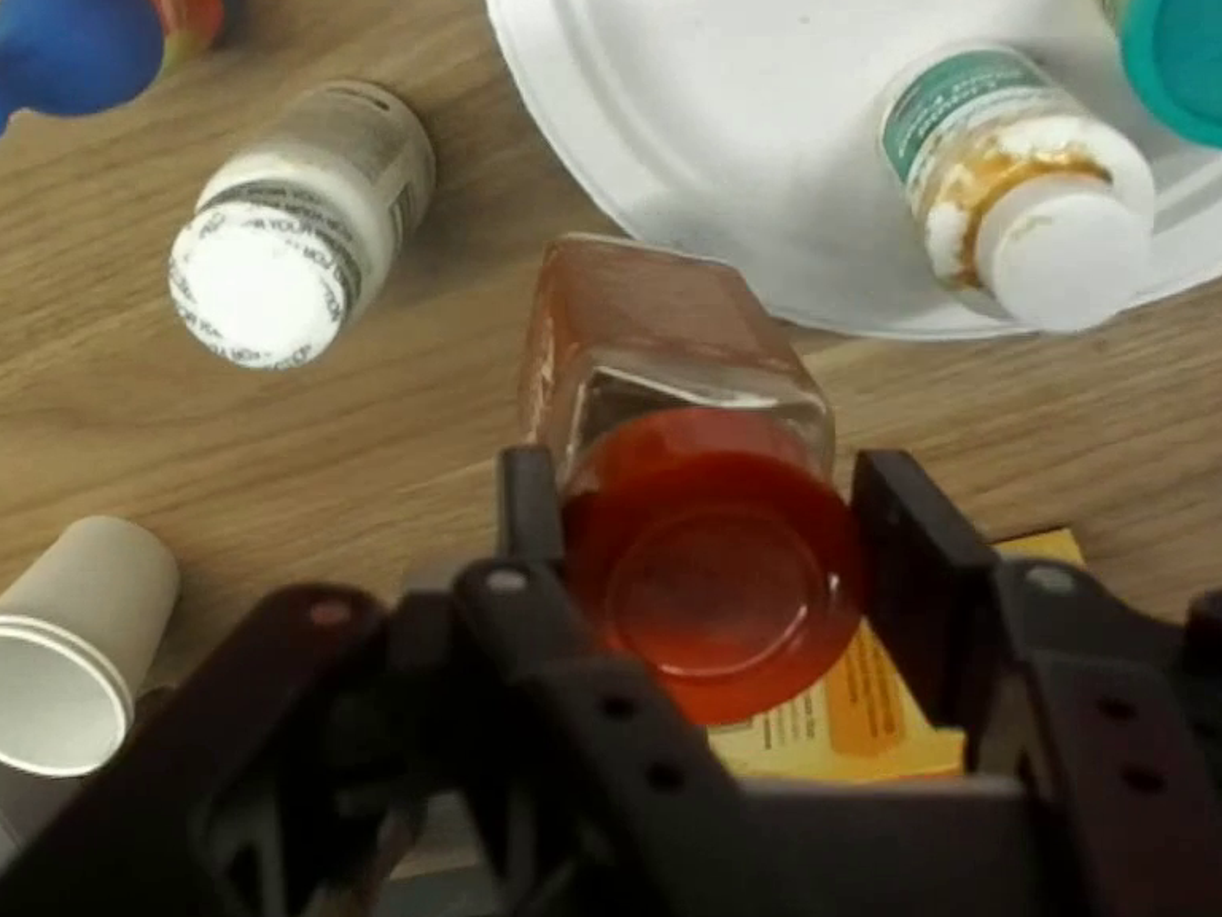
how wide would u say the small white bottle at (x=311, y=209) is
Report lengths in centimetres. About 4.3 cm.
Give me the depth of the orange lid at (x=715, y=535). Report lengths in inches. It's roughly 6.0 in from the lens.
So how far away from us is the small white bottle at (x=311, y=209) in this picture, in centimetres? 24.7 cm.
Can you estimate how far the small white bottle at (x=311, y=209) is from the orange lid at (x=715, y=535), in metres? I'd say 0.129 m.
